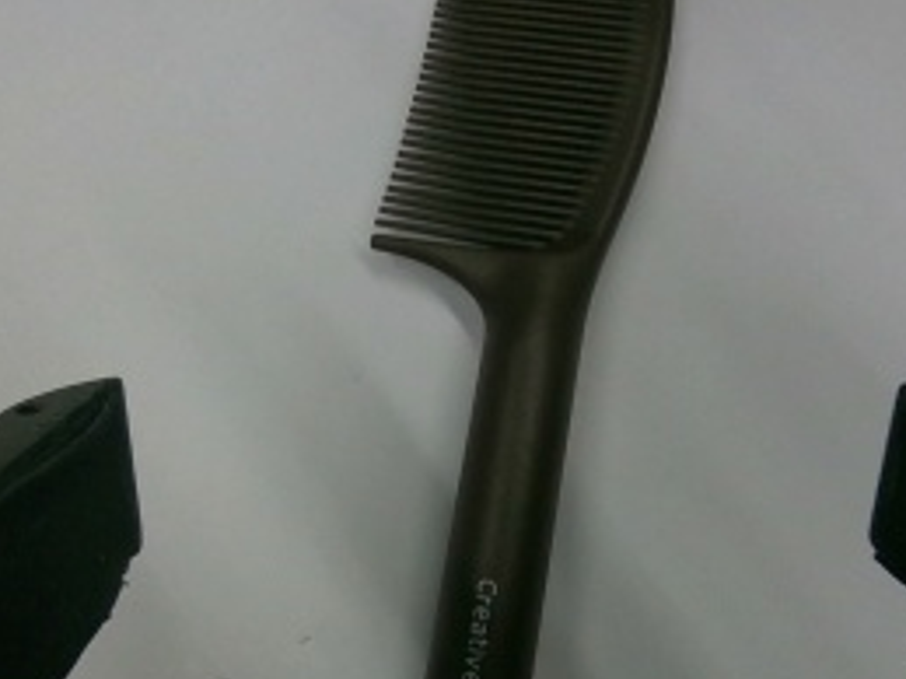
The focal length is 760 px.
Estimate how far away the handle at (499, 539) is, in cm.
14.0
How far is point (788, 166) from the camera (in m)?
0.163
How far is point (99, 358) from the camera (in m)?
0.158
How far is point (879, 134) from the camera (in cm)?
16.4
